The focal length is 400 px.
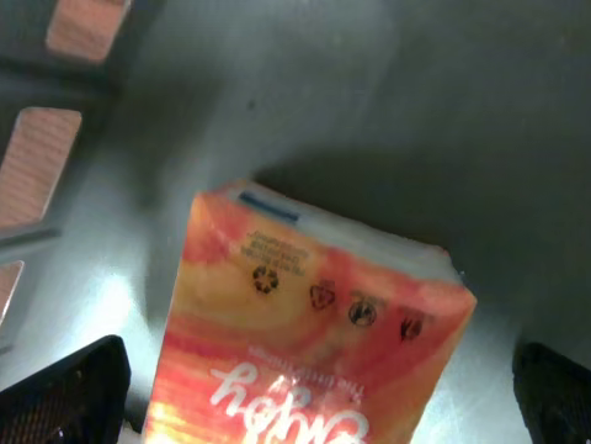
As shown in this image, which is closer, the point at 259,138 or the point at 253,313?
the point at 253,313

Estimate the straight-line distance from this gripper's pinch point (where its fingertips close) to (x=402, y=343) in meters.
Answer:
0.034

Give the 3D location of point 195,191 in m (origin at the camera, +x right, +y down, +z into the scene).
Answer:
(-0.023, -0.007, 0.096)

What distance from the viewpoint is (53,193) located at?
96mm

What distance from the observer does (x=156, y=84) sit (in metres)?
0.091

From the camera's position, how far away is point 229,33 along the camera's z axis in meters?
0.085

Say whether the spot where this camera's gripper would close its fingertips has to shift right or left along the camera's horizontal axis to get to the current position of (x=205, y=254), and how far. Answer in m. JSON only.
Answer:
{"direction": "left", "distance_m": 0.022}

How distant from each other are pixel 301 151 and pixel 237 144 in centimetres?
1.5

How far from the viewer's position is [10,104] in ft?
0.232

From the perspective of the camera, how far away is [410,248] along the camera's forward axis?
81 mm

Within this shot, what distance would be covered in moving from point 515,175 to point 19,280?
0.117 metres

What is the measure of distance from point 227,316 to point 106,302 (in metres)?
0.054

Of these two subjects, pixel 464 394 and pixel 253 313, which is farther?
pixel 464 394

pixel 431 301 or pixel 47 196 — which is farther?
pixel 47 196

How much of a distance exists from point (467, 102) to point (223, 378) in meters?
0.071

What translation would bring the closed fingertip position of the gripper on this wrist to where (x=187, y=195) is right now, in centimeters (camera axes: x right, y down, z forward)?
(-3.2, -4.0, 0.2)

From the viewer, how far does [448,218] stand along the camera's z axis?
86 millimetres

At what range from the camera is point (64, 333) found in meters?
0.112

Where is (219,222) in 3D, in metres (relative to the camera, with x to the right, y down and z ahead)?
(-0.012, 0.000, 0.068)

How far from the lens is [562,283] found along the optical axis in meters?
0.083

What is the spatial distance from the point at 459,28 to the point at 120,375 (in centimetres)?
10.5

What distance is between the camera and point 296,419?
0.071 meters

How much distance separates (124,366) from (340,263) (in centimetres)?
6.3

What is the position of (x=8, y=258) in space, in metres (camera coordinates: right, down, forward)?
(-0.060, 0.008, 0.089)
